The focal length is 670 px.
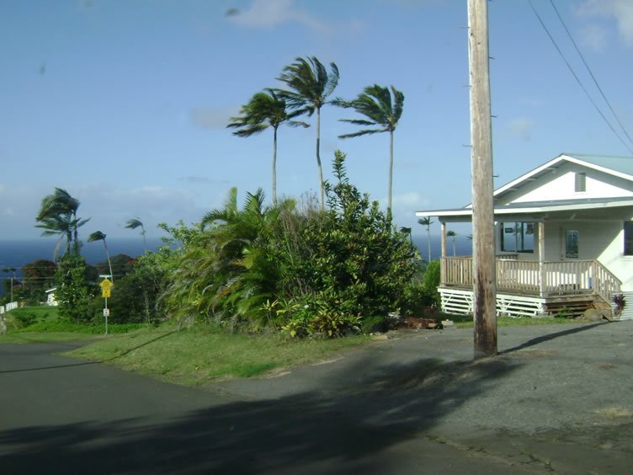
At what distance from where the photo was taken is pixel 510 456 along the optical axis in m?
6.82

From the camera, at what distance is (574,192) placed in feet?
76.4

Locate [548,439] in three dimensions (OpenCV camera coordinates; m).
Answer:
(2.47, 2.15, 7.21)

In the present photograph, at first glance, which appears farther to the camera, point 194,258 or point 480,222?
point 194,258

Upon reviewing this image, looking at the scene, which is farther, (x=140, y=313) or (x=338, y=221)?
(x=140, y=313)

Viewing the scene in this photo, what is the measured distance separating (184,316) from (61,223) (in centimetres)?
3805

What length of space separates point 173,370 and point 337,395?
18.6ft

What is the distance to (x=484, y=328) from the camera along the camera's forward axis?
1072cm

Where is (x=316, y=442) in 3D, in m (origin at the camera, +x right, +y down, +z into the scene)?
(0.00, 2.36, 7.75)

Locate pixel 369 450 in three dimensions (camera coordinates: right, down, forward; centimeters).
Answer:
(57, 230, 728)

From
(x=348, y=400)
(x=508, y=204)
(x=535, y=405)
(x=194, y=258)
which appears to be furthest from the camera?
(x=508, y=204)

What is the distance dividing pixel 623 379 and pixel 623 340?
345 centimetres

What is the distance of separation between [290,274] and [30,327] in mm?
33687

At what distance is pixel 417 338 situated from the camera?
1394 cm

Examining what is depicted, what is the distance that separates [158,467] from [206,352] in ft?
29.1

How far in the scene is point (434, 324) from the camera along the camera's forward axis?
1588cm

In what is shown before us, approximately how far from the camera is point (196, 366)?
48.2 feet

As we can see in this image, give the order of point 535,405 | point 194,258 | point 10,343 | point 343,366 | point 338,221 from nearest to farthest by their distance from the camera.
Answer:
point 535,405, point 343,366, point 338,221, point 194,258, point 10,343

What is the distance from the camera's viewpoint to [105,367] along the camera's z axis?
677 inches

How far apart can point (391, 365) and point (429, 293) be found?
9.33m

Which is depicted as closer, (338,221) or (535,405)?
(535,405)

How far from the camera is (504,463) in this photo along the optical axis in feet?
21.6

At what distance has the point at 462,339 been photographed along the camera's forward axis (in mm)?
13377
